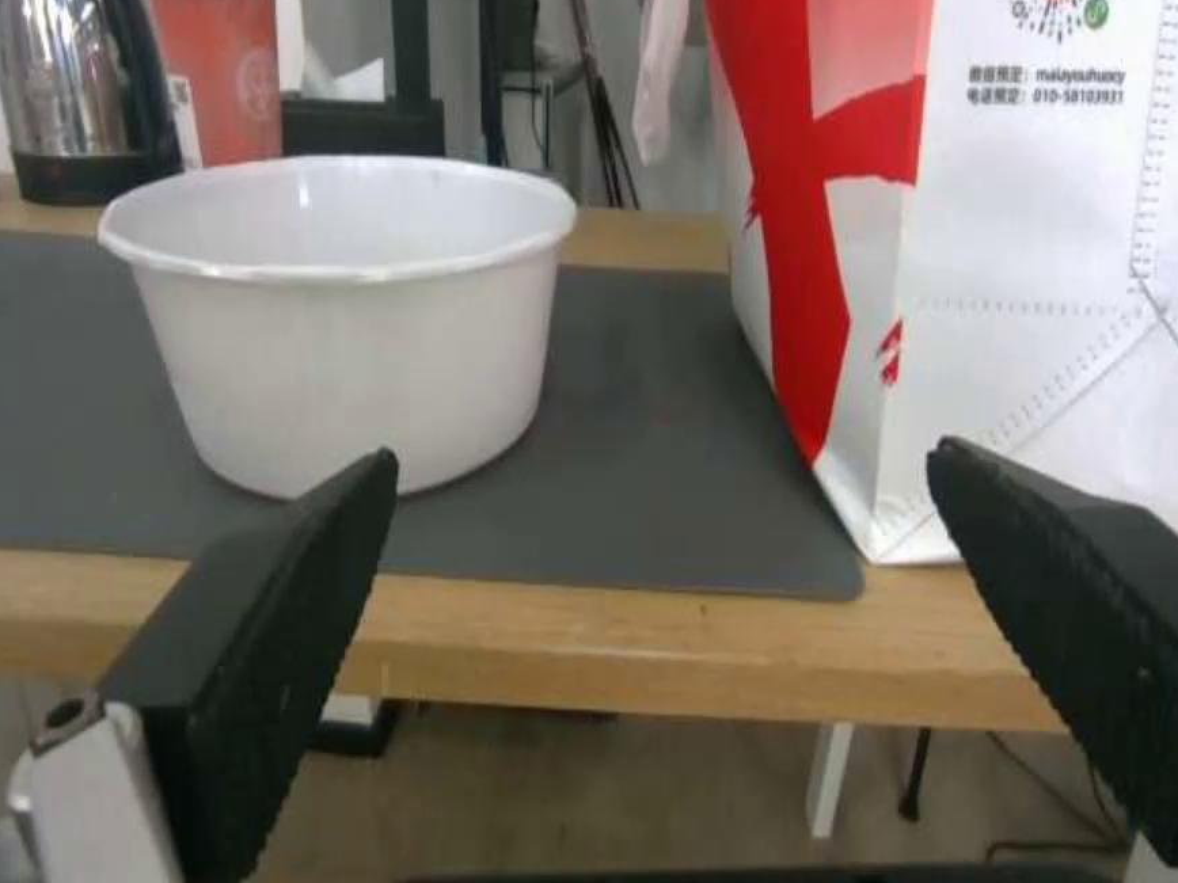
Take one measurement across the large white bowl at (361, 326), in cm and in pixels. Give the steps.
True size: about 18.1 cm
Opposite edges: (152, 326), (548, 326)
Size in the image = 548 - 152 = 396 px
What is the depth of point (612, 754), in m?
1.304
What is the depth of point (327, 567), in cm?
9.7
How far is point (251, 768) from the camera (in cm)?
7.8
